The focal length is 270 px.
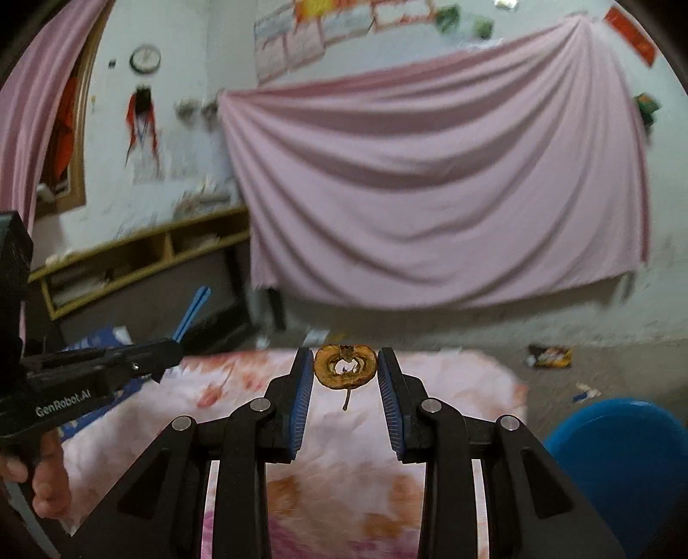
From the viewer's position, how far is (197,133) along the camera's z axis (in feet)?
3.797

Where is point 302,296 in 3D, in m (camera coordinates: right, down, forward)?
(-0.177, 0.043, 1.193)

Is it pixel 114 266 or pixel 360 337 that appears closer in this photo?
pixel 114 266

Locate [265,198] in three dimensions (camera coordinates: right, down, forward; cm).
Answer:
(-33.0, -38.4, 108.2)

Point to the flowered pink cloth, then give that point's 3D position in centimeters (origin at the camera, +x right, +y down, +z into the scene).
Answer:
[344,434], at (0.3, 13.2, 21.0)

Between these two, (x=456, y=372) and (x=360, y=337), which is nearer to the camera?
(x=456, y=372)

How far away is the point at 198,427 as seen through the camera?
68 millimetres

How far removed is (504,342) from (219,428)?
119.7 cm

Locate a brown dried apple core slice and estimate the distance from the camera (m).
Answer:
(344, 367), 0.120 m

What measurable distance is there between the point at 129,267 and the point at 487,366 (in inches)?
46.04

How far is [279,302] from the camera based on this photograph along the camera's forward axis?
1408 millimetres

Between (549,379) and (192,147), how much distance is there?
6.599ft

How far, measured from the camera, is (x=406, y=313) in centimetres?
113.8

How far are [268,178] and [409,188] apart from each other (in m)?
0.603

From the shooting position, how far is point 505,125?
65.2 cm

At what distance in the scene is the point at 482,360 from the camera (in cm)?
27.4

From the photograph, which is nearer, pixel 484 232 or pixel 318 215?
pixel 484 232

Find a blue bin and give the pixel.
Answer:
(619, 452)

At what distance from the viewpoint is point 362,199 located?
3.201ft

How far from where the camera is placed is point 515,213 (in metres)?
0.747
